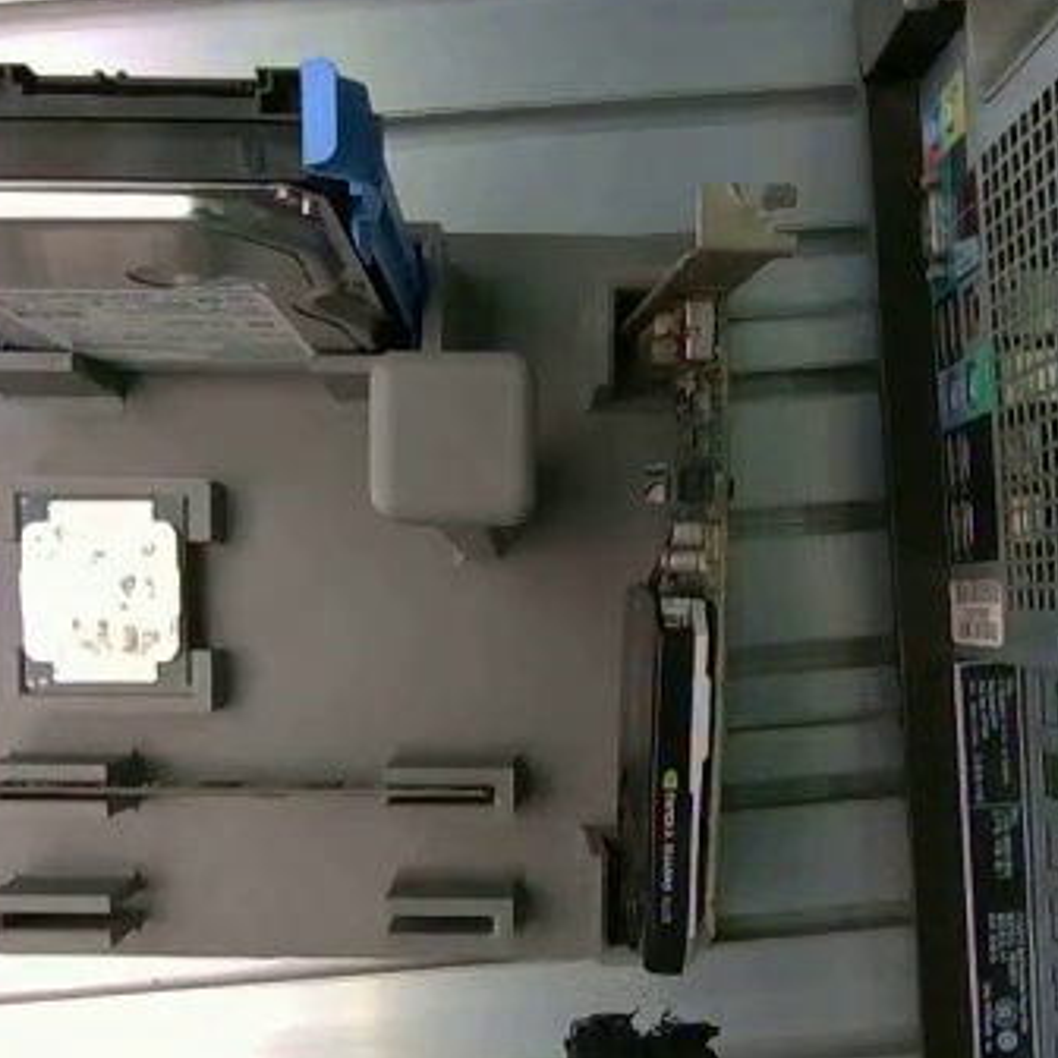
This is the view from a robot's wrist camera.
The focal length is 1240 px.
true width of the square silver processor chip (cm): 4
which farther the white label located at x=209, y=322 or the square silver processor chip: square silver processor chip
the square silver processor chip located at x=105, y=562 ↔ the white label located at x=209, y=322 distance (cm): 9
